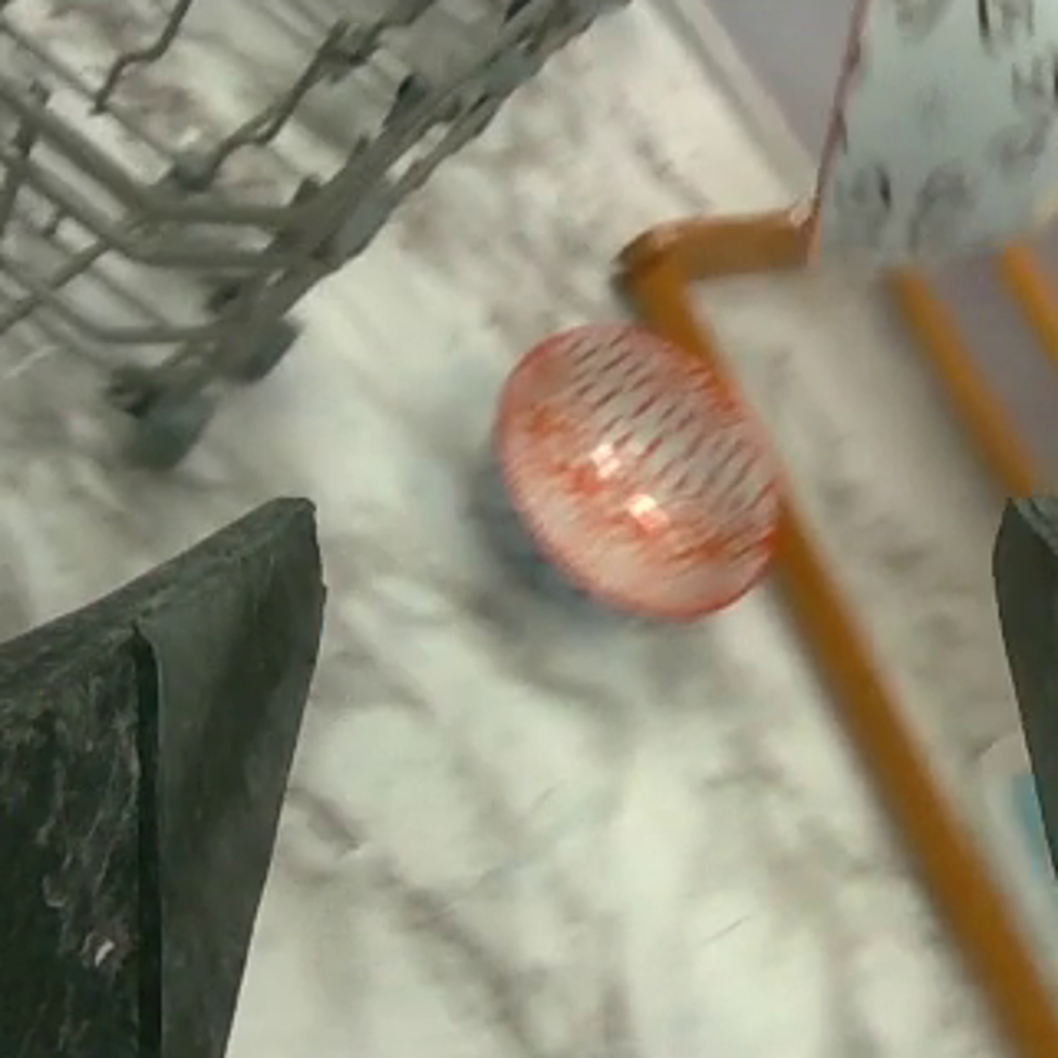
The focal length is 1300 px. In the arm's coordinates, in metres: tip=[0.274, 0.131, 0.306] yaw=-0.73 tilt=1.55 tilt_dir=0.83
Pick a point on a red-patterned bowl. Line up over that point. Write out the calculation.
Red-patterned bowl: pixel (637, 469)
Where the gripper would land: (93, 1012)
Error right in the picture ≈ 0.151 m
Error up in the picture ≈ 0.213 m
Picture right, in the arm's axes = (cos(yaw), sin(yaw)) = (cos(-0.73), sin(-0.73)) = (0.745, -0.667)
Picture up, in the arm's axes = (-sin(yaw), cos(yaw)) = (0.667, 0.745)
Move = error right × picture right + error up × picture up = 0.151 × (0.745, -0.667) + 0.213 × (0.667, 0.745) = (0.255, 0.058) m
Target = tip + move = (0.274, 0.131) + (0.255, 0.058) = (0.529, 0.189) m
Length of the move = √(0.255² + 0.058²) = 0.262 m
Lined up already (within 0.02 m)? 0.262 ≥ 0.02, so no
